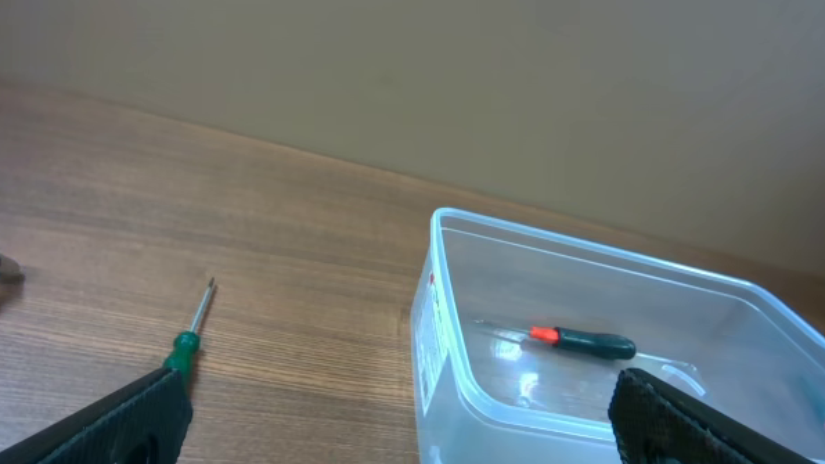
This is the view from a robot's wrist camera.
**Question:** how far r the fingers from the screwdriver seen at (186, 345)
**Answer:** 227 millimeters

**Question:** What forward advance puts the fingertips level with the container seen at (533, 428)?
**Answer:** 69 millimeters

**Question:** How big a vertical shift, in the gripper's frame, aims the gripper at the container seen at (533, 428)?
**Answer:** down by 93 millimeters

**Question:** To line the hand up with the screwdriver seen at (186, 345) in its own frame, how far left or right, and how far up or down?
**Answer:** left by 133 millimeters, down by 112 millimeters

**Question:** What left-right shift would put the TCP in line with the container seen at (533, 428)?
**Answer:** right by 58 millimeters

